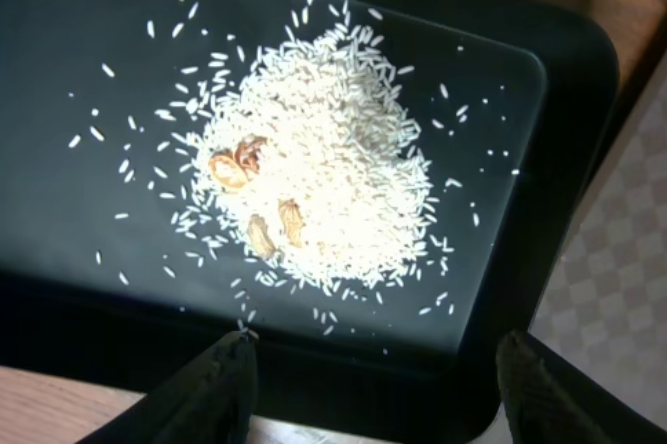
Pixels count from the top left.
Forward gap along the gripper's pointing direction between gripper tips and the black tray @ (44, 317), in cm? 8.7cm.
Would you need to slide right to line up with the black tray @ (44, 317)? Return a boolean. False
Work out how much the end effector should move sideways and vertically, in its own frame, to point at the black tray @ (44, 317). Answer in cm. Left 15.0cm / down 6.7cm.
